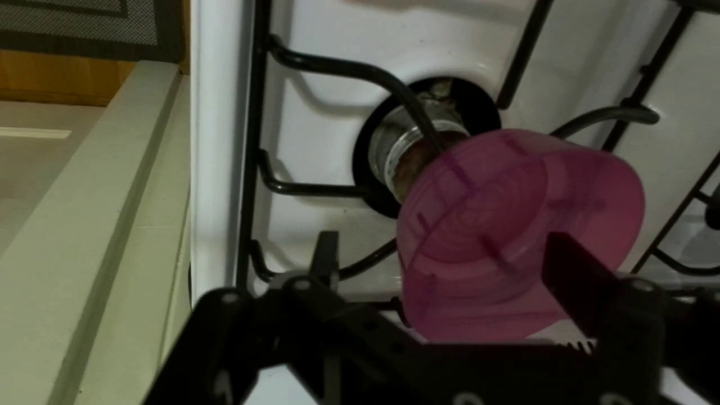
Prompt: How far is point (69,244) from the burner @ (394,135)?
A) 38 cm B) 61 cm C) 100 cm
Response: A

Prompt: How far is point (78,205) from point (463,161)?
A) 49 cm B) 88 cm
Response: A

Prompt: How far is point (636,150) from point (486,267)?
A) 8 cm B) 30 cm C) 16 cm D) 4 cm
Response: C

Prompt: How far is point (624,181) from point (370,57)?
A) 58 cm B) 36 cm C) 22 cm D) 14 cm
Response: D

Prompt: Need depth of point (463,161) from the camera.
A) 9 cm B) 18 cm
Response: B

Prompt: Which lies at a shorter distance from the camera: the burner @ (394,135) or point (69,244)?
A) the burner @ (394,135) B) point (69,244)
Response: A

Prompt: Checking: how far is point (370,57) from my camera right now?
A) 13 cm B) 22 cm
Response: B

